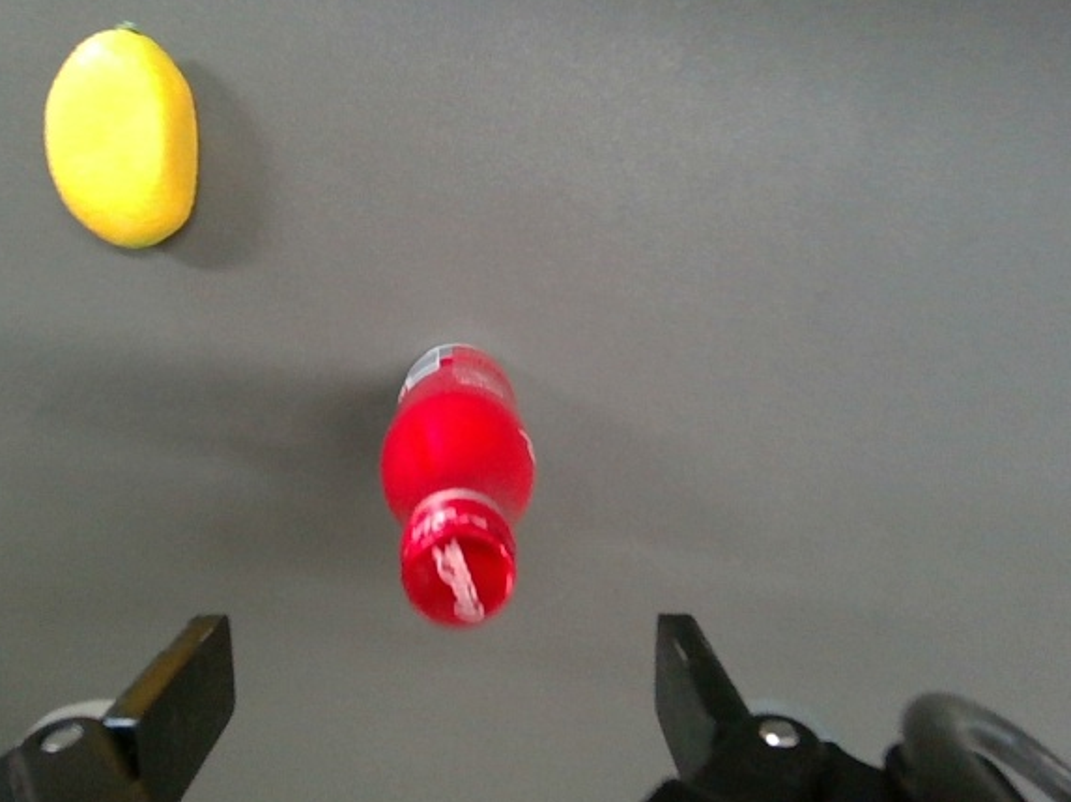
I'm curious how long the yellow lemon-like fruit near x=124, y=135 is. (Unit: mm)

About 84 mm

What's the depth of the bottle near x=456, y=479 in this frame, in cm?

About 19.6 cm

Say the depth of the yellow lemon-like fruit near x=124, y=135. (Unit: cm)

About 26.9 cm

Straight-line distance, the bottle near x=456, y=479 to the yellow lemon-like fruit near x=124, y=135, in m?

About 0.189 m

